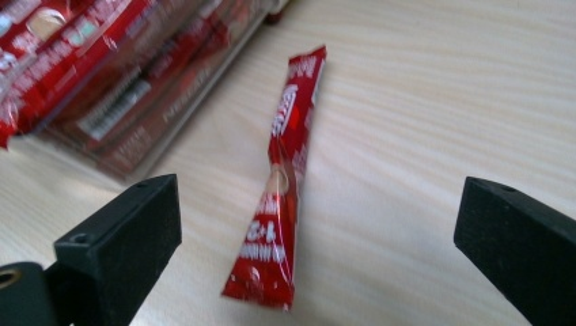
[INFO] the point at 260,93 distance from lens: 18.3cm
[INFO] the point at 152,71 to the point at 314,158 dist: 8.8cm
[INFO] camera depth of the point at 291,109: 15.3cm
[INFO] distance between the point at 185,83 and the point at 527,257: 15.0cm
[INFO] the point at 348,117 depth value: 17.0cm
